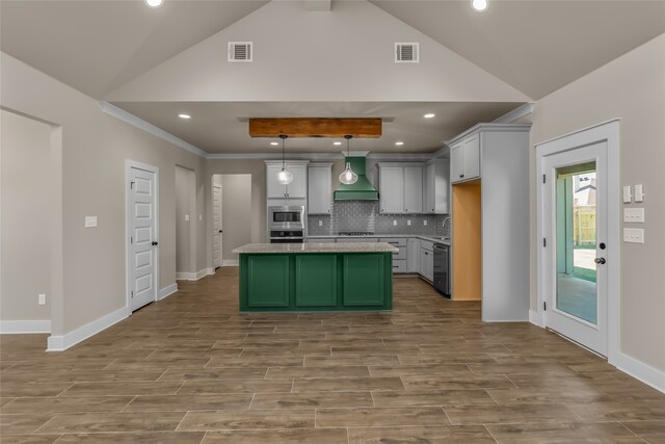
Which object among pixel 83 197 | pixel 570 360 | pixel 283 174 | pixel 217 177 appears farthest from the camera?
pixel 217 177

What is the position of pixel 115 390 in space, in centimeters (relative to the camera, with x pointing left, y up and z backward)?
(167, -129, -271)

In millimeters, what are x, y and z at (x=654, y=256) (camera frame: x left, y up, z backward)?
(-2499, -266, -2742)

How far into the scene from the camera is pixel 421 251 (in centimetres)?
728

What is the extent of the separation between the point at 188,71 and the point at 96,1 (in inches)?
45.4

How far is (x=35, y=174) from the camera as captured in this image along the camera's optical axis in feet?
13.1

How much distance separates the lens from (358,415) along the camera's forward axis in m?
2.35

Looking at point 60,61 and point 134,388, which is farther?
point 60,61

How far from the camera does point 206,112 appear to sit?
4.55m

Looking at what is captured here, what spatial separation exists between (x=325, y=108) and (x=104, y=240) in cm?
316

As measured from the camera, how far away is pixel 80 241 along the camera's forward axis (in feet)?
12.7

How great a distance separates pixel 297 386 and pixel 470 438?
1.27 metres

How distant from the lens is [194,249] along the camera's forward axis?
7.38 metres

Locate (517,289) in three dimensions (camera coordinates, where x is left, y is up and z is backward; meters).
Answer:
(-2.35, -0.86, -4.47)

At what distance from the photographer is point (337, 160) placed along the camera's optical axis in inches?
310

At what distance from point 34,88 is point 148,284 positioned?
304 cm

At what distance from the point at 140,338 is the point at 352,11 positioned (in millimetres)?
4385

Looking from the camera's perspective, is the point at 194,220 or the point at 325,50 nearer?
the point at 325,50

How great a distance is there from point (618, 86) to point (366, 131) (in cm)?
271

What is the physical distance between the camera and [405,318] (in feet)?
15.0

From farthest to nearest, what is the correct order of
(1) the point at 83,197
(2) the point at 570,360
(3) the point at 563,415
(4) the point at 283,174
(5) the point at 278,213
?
1. (5) the point at 278,213
2. (4) the point at 283,174
3. (1) the point at 83,197
4. (2) the point at 570,360
5. (3) the point at 563,415

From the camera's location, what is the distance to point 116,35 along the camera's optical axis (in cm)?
338
